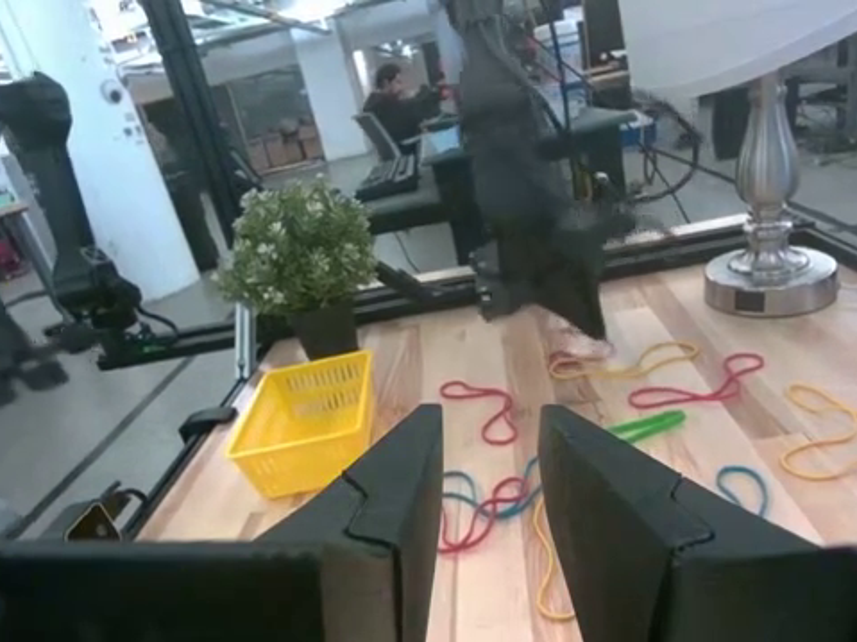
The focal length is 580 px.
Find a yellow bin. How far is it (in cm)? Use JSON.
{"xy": [285, 421], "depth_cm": 57.9}
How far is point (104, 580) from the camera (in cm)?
3.6
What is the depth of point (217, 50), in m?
4.031
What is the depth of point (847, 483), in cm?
37.2
